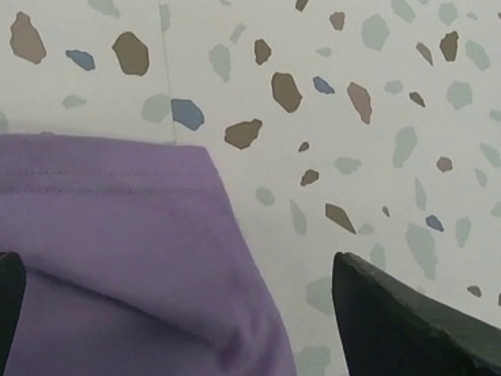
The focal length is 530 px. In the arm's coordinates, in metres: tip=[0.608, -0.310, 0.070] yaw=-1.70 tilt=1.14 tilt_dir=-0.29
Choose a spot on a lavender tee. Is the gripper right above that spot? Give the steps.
Lavender tee: at (33, 241)
Spot straight below the gripper: (132, 279)
Error right in the image ~ -0.036 m
Error up in the image ~ 0.011 m
Image right, in the arm's axes = (cos(yaw), sin(yaw)) = (cos(-1.70), sin(-1.70)) = (-0.129, -0.992)
Image up, in the arm's axes = (-sin(yaw), cos(yaw)) = (0.992, -0.129)
Move = error right * image right + error up * image up = -0.036 * (-0.129, -0.992) + 0.011 * (0.992, -0.129) = (0.016, 0.034) m
New position = tip + move = (0.608, -0.310) + (0.016, 0.034) = (0.624, -0.276) m
Distance to move = sqrt(0.016**2 + 0.034**2) = 0.038 m
Lined up (within 0.02 m)? 0.038 >= 0.02, so no
